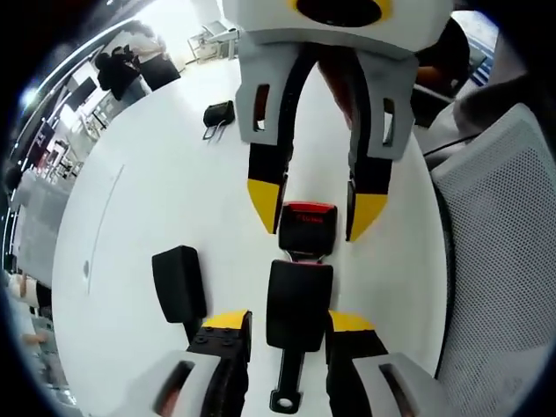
(1) What's the distance to point (300, 135) from the camera position? Use inches.
Solution: 9.5 in
(2) Please compare point (228, 203) and point (326, 369) and say which is nearer to the camera.
Solution: Point (326, 369)
(3) Distance from point (260, 63) to point (416, 276)? Use inches.
Solution: 8.8 in
(4) which of point (260, 63) and point (416, 276) does the camera see from farther away
Solution: Point (416, 276)
(5) From the viewpoint of this shot, is point (280, 264) under 4 in away? Yes or no?
Solution: No
(6) Depth estimate for point (407, 258), please. Use inches.
Solution: 6.1 in
(7) What distance separates point (280, 264) from point (300, 135)? Use inches.
Solution: 7.0 in
